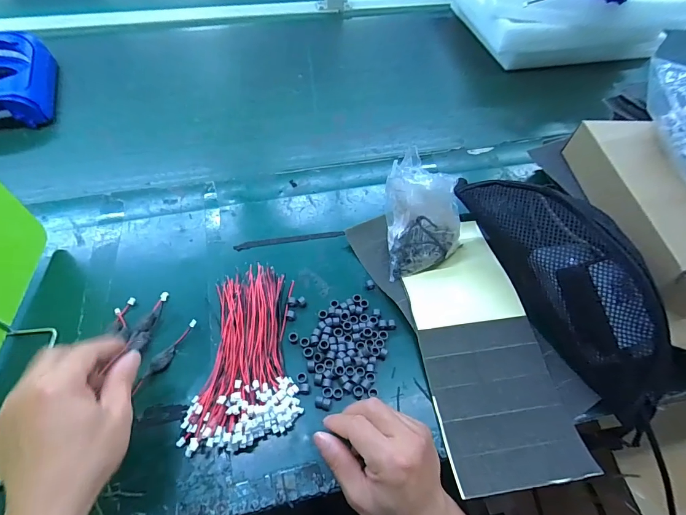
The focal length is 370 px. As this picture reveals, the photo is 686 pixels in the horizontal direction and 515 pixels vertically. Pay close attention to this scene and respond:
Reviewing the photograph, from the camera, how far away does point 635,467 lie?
47.2cm

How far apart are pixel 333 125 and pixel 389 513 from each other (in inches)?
20.86

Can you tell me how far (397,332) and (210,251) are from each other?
24.5 cm

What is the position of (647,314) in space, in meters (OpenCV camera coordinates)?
(0.265, 0.050, 0.318)

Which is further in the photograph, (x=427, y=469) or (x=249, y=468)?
(x=249, y=468)

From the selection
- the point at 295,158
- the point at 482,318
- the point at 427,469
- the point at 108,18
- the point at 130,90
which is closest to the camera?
the point at 427,469

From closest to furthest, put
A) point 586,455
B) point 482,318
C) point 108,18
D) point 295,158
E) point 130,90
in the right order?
point 586,455
point 482,318
point 295,158
point 130,90
point 108,18

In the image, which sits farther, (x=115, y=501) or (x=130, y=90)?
(x=130, y=90)

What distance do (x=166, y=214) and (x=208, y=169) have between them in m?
0.095

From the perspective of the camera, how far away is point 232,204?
49.4cm

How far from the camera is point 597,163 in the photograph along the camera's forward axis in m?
0.437

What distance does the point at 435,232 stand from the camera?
0.411 meters

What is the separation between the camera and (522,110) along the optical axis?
0.675 m

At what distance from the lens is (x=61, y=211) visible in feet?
1.549

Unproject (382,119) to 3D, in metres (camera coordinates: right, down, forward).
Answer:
(0.068, -0.237, 0.628)

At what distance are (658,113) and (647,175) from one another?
7.1 cm

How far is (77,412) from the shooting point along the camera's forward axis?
239mm

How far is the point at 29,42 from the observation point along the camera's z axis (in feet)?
2.002

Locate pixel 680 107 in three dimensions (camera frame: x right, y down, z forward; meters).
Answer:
(0.356, -0.158, 0.385)

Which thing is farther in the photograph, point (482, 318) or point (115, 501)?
point (482, 318)

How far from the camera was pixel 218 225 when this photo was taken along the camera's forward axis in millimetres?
472

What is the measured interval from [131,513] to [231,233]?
0.295 m

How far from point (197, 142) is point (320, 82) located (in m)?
0.260
